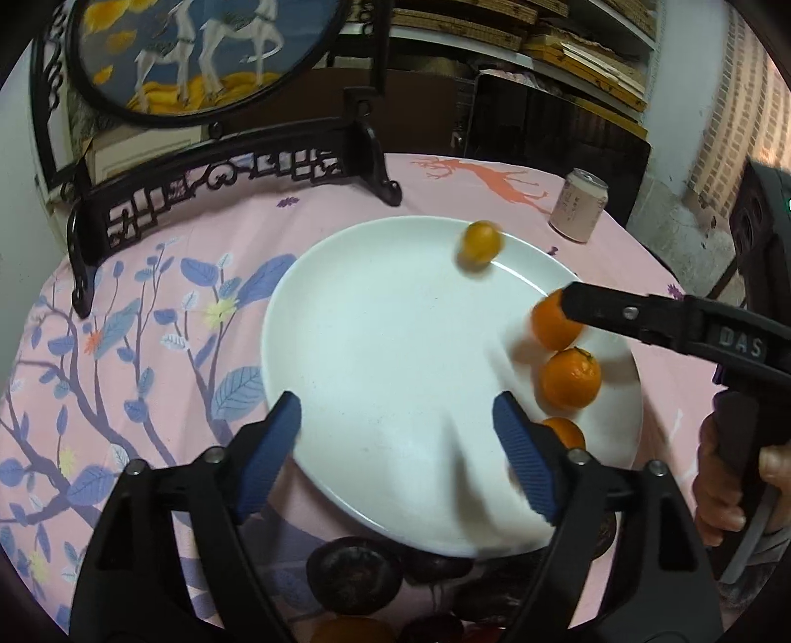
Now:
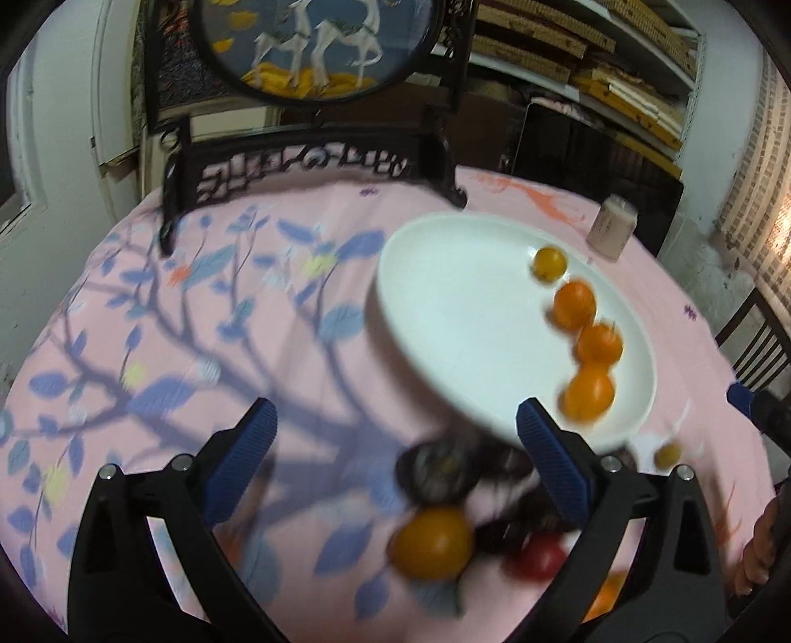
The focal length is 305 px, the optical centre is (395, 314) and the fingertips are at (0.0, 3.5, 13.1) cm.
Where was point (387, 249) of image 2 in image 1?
[282, 285]
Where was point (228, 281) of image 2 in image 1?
[133, 345]
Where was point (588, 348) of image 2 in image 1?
[555, 387]
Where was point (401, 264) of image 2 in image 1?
[308, 298]
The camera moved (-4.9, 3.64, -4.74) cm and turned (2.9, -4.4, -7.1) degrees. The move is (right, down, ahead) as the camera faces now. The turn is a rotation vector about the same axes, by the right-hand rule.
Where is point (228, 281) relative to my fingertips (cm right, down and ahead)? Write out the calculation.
In image 1: (133, 345)
Lens distortion: too large to triangulate
Depth by eye ~ 23.0 cm
Right of the camera ~ -14.2 cm
Down from the camera ~ -2.7 cm
From the fingertips = (right, down, depth) - fingertips = (-14.2, -2.7, 23.0) - (0.0, 3.5, 13.1) = (-14.2, -6.2, 9.9) cm
If I closed now, would that point be between the fingertips? no
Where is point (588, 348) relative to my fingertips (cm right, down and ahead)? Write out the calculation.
In image 1: (555, 387)
Lens distortion: significant, but it mostly cancels in the depth
With the camera's turn undone = (555, 387) rotated by (-2.9, 4.4, 7.1) degrees = (577, 429)
Parallax in y = 429 - 348 = 81 px
Pixels from centre = 429 - 314 = 115 px
Depth = (focal length * move down - pixels from centre * move ahead) / parallax = (305 * 3.64 - 115 * (-4.74)) / 81 = (1110.2 - (-545.1)) / 81 = 1655.3 / 81 = 20.4 cm
Right of the camera ~ 15.1 cm
Down from the camera ~ 2.8 cm
From the fingertips = (right, down, depth) - fingertips = (15.1, 2.8, 20.4) - (0.0, 3.5, 13.1) = (15.1, -0.7, 7.3) cm
If I closed now, would that point be between the fingertips? no
